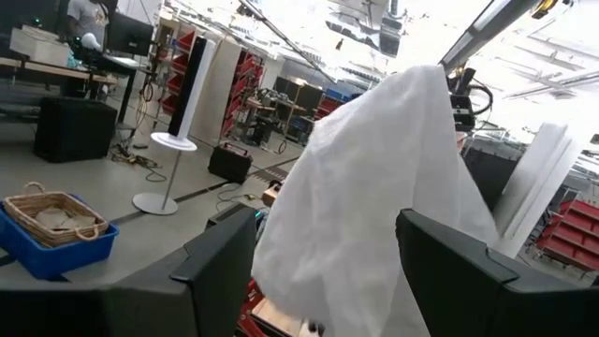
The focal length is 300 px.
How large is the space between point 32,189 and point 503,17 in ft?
10.963

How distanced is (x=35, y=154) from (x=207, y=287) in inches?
146.51

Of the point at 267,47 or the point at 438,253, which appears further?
the point at 267,47

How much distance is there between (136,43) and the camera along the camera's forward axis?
365.5cm

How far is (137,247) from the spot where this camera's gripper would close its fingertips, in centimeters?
247.9

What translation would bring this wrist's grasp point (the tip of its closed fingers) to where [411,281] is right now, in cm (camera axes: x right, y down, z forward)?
(2.4, 1.5, -1.7)

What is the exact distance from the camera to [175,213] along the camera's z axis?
283.9 centimetres

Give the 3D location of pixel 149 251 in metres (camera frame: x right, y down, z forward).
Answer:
(-1.114, 0.588, 2.209)

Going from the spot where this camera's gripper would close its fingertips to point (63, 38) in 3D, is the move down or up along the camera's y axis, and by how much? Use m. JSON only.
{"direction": "up", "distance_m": 1.320}

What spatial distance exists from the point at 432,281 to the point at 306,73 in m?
5.718

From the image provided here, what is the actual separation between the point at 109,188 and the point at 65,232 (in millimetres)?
1162

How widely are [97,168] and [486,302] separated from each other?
143.89 inches

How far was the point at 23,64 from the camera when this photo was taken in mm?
2563

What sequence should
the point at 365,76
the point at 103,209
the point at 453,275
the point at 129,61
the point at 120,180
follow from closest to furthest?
the point at 453,275, the point at 103,209, the point at 120,180, the point at 129,61, the point at 365,76

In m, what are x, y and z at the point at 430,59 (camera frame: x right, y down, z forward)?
(2.022, -1.754, 4.738)

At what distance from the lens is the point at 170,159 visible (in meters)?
3.967

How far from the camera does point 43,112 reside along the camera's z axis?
271.6 centimetres

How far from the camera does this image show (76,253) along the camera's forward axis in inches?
69.06

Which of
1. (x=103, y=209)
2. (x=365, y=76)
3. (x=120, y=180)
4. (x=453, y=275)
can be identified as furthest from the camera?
(x=365, y=76)

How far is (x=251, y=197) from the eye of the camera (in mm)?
3843

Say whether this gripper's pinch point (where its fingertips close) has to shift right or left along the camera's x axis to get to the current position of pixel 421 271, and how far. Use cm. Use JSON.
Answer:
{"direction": "right", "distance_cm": 2.4}

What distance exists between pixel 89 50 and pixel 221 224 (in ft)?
12.798

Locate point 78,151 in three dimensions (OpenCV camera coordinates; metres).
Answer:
(-2.194, -0.196, 2.952)

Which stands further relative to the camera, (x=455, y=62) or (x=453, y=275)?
(x=455, y=62)

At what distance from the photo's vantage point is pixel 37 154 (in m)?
2.810

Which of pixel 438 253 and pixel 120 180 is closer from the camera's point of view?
pixel 438 253

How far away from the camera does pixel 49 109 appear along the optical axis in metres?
2.697
